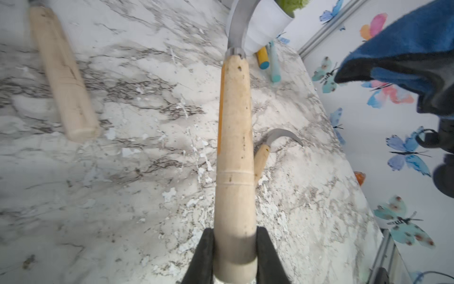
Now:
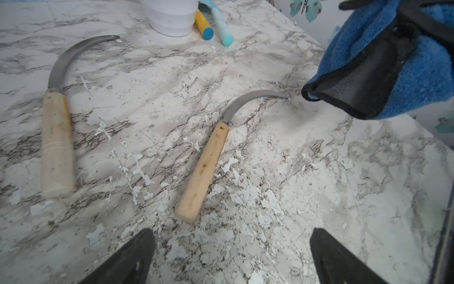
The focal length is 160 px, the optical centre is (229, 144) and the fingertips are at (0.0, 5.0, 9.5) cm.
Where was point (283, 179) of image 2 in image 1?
[292, 207]
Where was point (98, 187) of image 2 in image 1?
[174, 155]
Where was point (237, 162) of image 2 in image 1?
[267, 181]
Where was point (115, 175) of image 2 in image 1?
[188, 151]
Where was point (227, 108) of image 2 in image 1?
[268, 134]
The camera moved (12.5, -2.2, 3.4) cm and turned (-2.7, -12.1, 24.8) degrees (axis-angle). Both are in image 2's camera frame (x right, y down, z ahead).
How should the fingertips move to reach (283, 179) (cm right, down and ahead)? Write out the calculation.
In image 1: (292, 207)
Lens distortion: small
With the camera's turn undone = (292, 207) rotated by (2.7, 12.1, -24.8) degrees = (356, 163)
Shift in x = 356 - 283 = 73 px
Pixels from centre = 356 - 229 = 127 px
Depth = (focal length * move right - pixels from centre * move ahead) / shift = (160 * 12.5 - 127 * 3.4) / 73 = (2000 - 431.8) / 73 = 1568.2 / 73 = 21.5 cm
Right of the camera ≈ 7.3 cm
Down from the camera ≈ 4.3 cm
From the fingertips = (right, down, depth) - fingertips = (7.3, 4.3, 21.5) - (0.0, 5.0, 9.5) = (7.3, -0.7, 12.0) cm
If I closed now, would that point be between the fingertips? no
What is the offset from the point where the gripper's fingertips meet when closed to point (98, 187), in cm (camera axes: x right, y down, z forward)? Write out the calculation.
In image 1: (174, 155)
Lens distortion: small
With the camera's turn undone = (174, 155) rotated by (2.7, 12.1, -24.8) degrees = (216, 161)
Shift in x = 216 - 98 = 118 px
Pixels from centre = 216 - 229 = -13 px
Depth = (focal length * move right - pixels from centre * move ahead) / shift = (160 * 12.5 - (-13) * 3.4) / 118 = (2000 - (-44.2)) / 118 = 2044.2 / 118 = 17.3 cm
Right of the camera ≈ -14.3 cm
Down from the camera ≈ 4.4 cm
From the fingertips = (right, down, depth) - fingertips = (-14.3, 4.4, 17.3) - (0.0, 5.0, 9.5) = (-14.3, -0.6, 7.8) cm
If I closed now, would that point be between the fingertips? no
